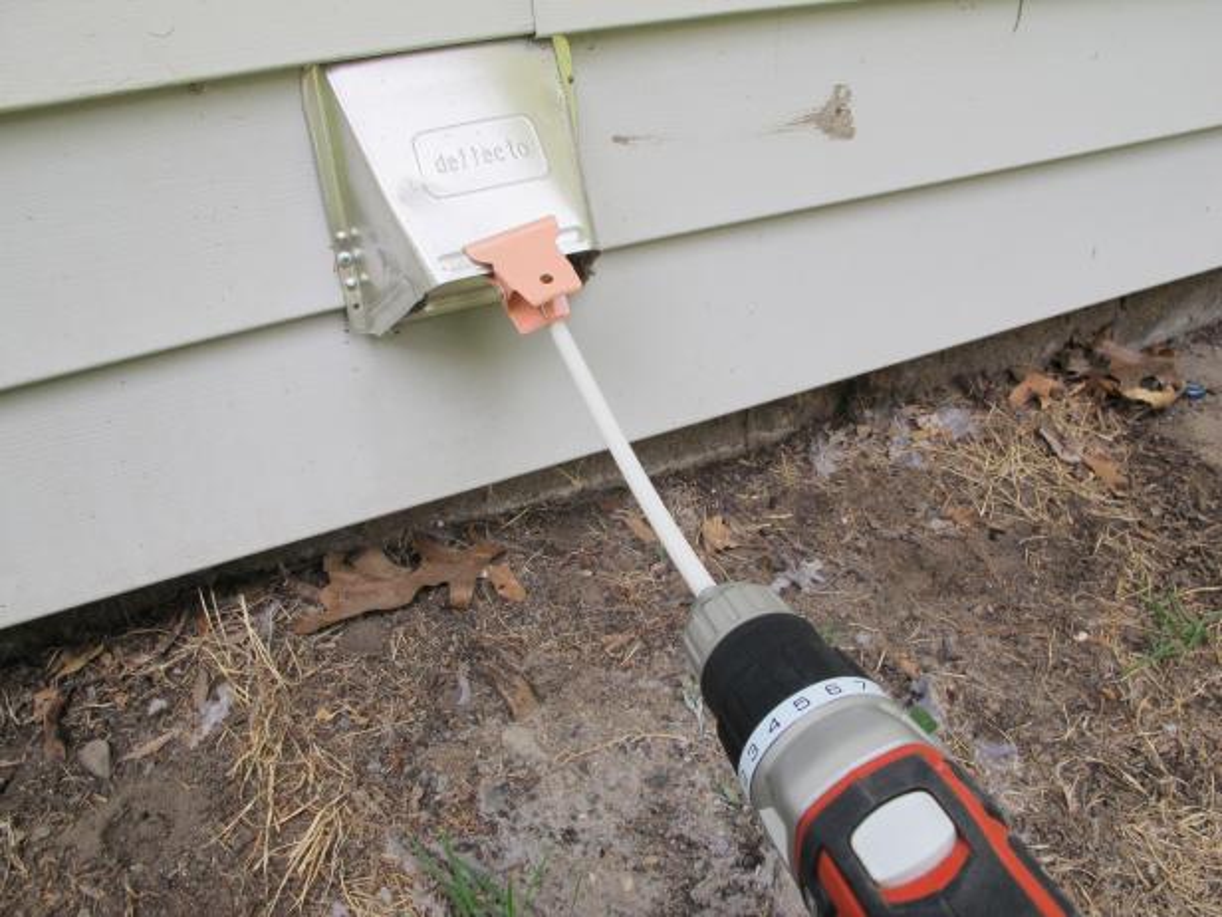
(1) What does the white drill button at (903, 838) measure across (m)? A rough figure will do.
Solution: 0.03
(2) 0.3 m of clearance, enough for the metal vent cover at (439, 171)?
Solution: yep
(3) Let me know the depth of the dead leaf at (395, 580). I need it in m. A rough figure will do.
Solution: 0.73
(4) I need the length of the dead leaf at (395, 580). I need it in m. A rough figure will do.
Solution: 0.15
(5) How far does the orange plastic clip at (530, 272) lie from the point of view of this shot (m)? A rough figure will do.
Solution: 0.51
